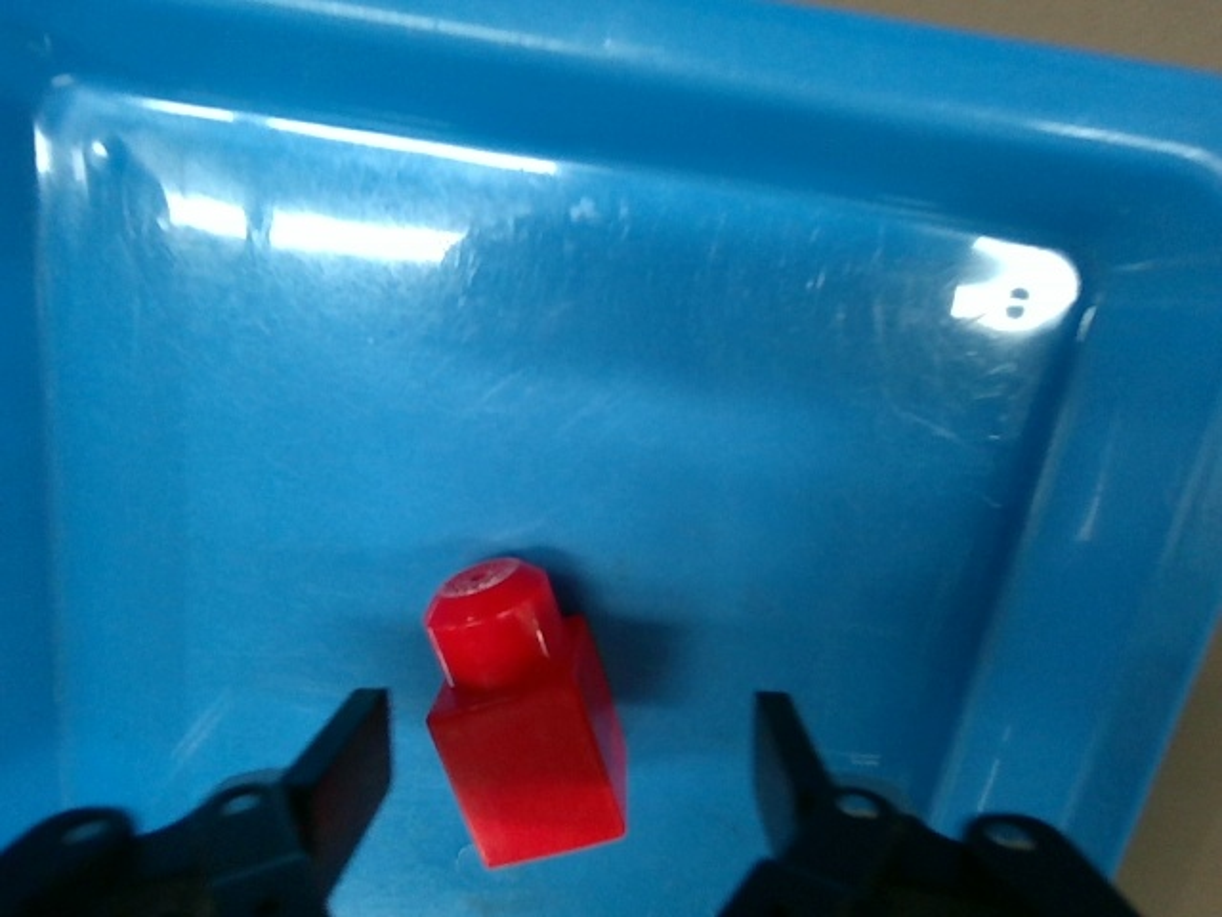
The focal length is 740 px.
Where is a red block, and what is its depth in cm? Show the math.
Pixel: (520, 736)
Edges: (477, 567), (560, 853)
Size in pixels = sqrt((560 - 477)^2 + (853 - 567)^2) = 298 px
Physical size: about 6.1 cm
Distance = focal length * physical size / size in pixels = 740 * 6.1 / 298 = 15.1 cm
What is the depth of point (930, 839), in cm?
10.9
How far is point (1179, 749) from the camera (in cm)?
18.2
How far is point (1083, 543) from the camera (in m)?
0.154
